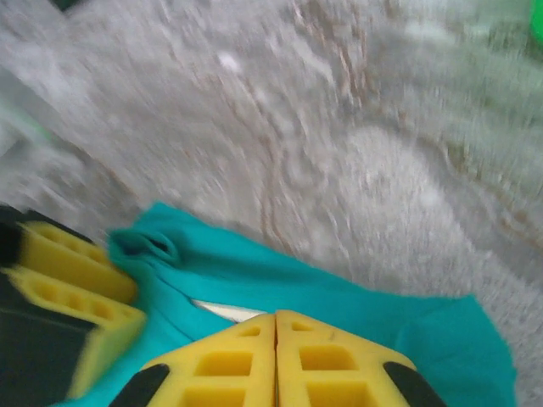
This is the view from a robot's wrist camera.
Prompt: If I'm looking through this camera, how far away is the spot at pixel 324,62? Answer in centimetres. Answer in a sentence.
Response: Its depth is about 25.3 centimetres.

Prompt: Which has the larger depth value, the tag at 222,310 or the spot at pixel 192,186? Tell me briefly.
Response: The spot at pixel 192,186, I'd say.

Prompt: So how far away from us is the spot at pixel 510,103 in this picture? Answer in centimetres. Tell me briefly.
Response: Close to 19.5 centimetres.

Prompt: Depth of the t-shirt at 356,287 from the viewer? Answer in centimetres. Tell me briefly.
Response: 16.6 centimetres.

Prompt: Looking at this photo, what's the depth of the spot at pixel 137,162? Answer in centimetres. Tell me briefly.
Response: Looks like 25.9 centimetres.

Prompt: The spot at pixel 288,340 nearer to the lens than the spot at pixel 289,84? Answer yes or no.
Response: Yes

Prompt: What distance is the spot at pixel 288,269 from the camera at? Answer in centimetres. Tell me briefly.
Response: Estimated at 17.6 centimetres.

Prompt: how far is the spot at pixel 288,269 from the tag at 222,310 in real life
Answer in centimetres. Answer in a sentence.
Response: That's roughly 4.0 centimetres.

